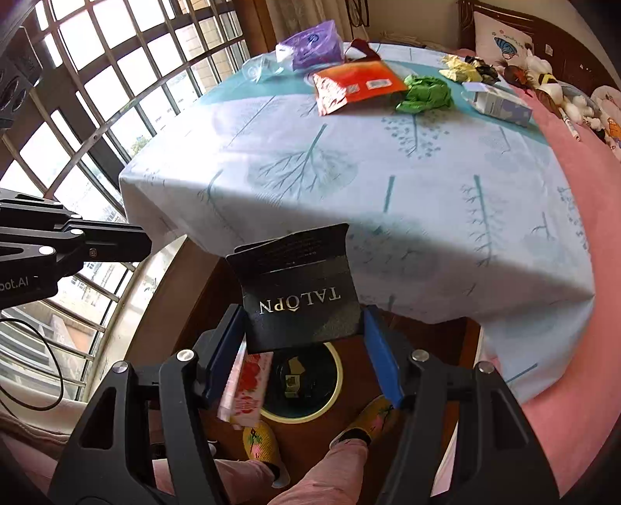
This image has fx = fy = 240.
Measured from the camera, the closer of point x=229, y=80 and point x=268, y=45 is point x=229, y=80.
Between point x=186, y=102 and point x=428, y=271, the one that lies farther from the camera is point x=186, y=102.
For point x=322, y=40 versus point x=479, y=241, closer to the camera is point x=479, y=241.
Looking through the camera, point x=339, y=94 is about 23.6 cm away.
